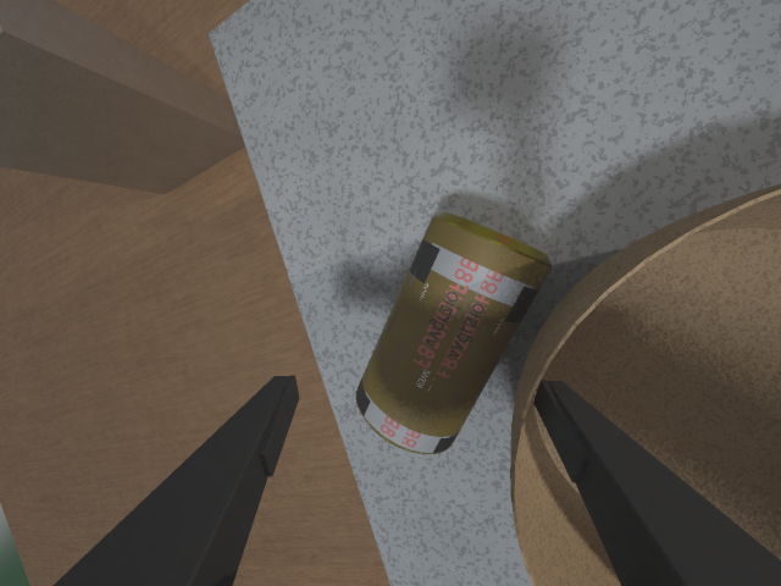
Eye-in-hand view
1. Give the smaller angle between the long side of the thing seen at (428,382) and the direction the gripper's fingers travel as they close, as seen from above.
Approximately 67 deg.
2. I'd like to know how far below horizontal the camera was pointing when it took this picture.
Approximately 70 deg.
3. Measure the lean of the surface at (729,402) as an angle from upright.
Approximately 90 deg.
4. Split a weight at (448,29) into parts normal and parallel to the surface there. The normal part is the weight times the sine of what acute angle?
Approximately 90 deg.
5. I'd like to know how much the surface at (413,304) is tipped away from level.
Approximately 36 deg.
